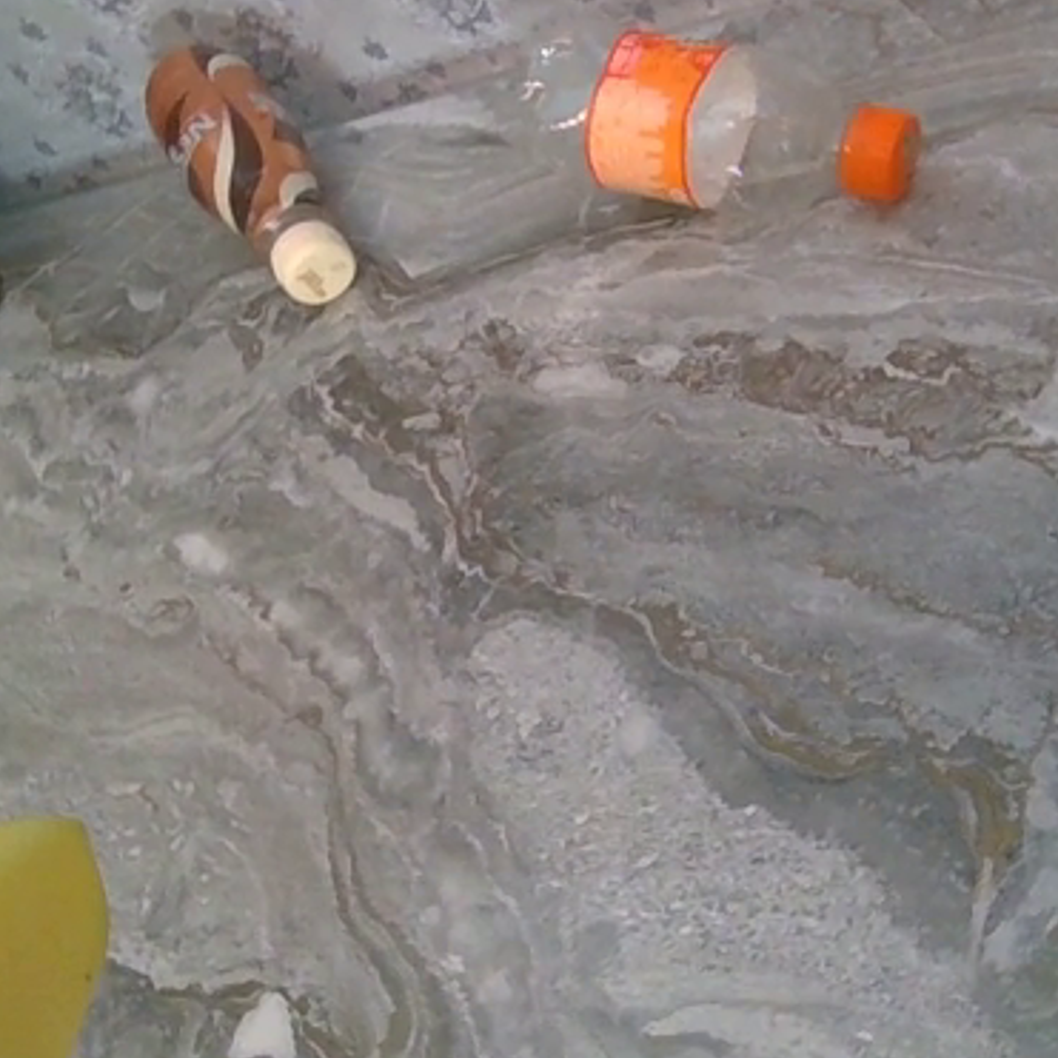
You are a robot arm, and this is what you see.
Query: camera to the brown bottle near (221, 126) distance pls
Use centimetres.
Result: 49.0 centimetres
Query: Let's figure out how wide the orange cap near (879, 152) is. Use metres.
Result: 0.027 metres
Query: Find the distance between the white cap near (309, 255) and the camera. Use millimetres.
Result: 455 millimetres
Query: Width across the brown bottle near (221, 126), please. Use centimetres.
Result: 5.0 centimetres
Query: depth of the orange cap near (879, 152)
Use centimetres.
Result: 36.4 centimetres
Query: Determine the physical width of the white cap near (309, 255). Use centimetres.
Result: 3.4 centimetres
